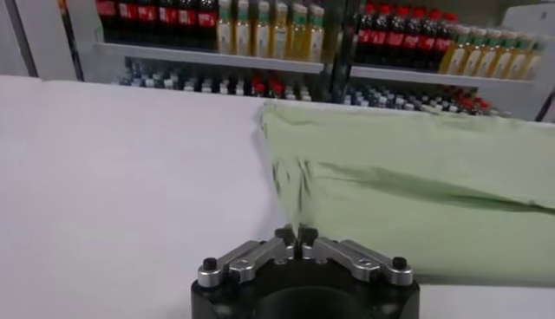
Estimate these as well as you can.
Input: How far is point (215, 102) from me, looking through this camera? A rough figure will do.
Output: about 46 cm
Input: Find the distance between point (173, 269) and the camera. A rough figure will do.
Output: about 21 cm
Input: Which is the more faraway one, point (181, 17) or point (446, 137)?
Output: point (181, 17)
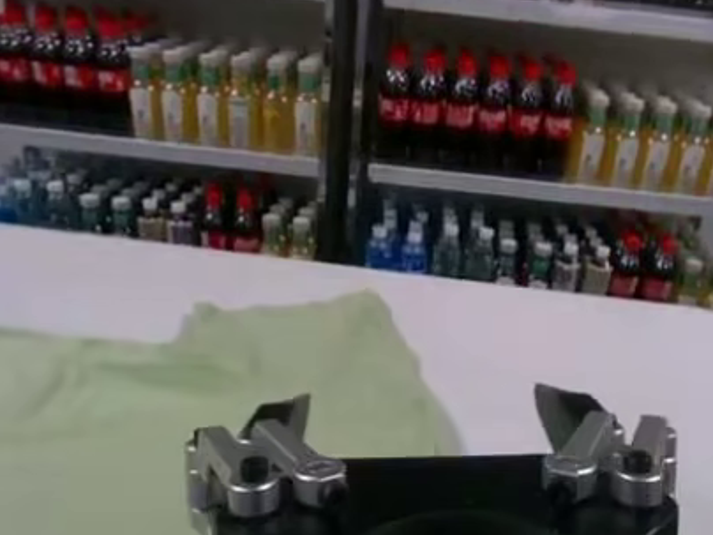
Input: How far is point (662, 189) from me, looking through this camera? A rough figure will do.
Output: about 123 cm
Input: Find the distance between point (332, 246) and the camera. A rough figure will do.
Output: about 131 cm
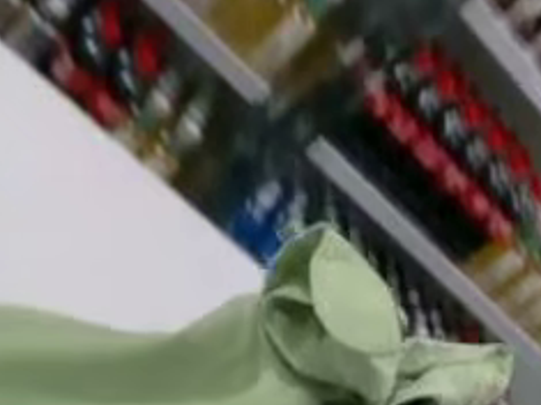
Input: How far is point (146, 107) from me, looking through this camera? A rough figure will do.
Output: about 131 cm
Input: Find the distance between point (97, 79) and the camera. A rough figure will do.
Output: about 128 cm
